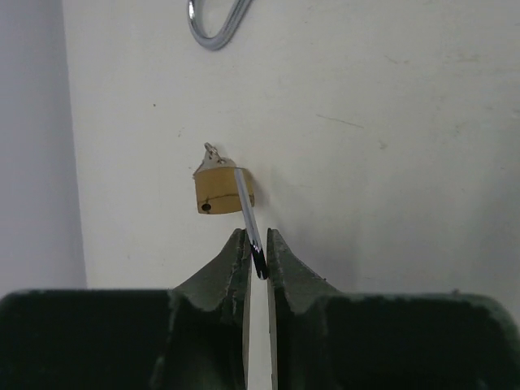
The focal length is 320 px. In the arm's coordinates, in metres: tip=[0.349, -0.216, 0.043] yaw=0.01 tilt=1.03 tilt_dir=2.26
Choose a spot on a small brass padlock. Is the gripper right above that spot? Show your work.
Small brass padlock: at (215, 183)
Going straight down, the gripper lands at: (292, 228)
Offset right in the picture ≈ -0.032 m
Offset up in the picture ≈ 0.022 m
Picture right, in the arm's axes = (cos(yaw), sin(yaw)) = (cos(0.01), sin(0.01)) = (1.000, 0.010)
Picture up, in the arm's axes = (-sin(yaw), cos(yaw)) = (-0.010, 1.000)
Move = offset right * picture right + offset up * picture up = -0.032 * (1.000, 0.010) + 0.022 * (-0.010, 1.000) = (-0.032, 0.022) m
New position = tip + move = (0.349, -0.216) + (-0.032, 0.022) = (0.317, -0.194) m
Length of the move = sqrt((-0.032)^2 + 0.022^2) = 0.039 m
Lined up (within 0.02 m)? 0.039 >= 0.02, so no
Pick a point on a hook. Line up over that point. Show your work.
Hook: at (215, 42)
Going straight down, the gripper lands at: (292, 228)
Offset right in the picture ≈ -0.057 m
Offset up in the picture ≈ 0.103 m
Picture right, in the arm's axes = (cos(yaw), sin(yaw)) = (cos(0.01), sin(0.01)) = (1.000, 0.010)
Picture up, in the arm's axes = (-sin(yaw), cos(yaw)) = (-0.010, 1.000)
Move = offset right * picture right + offset up * picture up = -0.057 * (1.000, 0.010) + 0.103 * (-0.010, 1.000) = (-0.058, 0.102) m
New position = tip + move = (0.349, -0.216) + (-0.058, 0.102) = (0.291, -0.114) m
Length of the move = sqrt((-0.058)^2 + 0.102^2) = 0.117 m
Lined up already (within 0.02 m)? 0.117 >= 0.02, so no
